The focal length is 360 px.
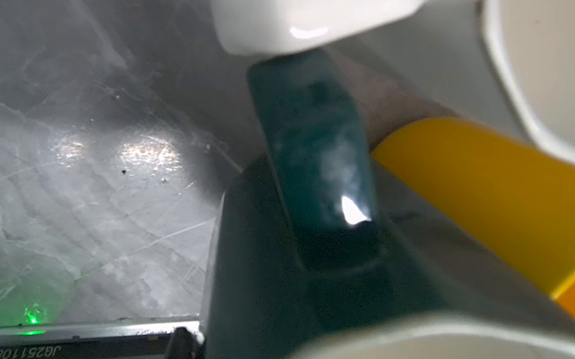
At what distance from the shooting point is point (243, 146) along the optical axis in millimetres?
176

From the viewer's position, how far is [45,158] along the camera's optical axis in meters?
0.144

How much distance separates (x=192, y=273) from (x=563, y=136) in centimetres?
16.6

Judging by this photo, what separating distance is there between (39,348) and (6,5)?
0.158 meters

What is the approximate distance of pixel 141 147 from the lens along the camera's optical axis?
158 mm

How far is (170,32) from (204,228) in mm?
94

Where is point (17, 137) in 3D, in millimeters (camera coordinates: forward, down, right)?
(137, -16, -116)

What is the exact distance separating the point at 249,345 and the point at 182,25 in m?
0.122

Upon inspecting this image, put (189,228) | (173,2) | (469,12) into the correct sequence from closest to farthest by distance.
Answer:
(469,12) → (173,2) → (189,228)

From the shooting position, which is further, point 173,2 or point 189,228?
point 189,228

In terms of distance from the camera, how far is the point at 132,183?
0.163 m

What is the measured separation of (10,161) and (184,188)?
3.09 inches

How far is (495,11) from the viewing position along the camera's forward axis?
0.059 metres

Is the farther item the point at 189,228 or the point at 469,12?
the point at 189,228

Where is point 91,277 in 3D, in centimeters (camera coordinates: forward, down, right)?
(17.6, 4.7, -10.1)

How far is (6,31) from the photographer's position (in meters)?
0.119

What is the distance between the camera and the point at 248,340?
6.8 centimetres

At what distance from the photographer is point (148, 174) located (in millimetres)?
164

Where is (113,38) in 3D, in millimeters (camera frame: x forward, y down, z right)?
(135, -54, -72)

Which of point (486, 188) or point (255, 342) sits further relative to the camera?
point (486, 188)

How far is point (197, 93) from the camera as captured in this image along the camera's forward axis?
157 mm

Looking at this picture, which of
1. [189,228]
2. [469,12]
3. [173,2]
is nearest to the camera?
[469,12]
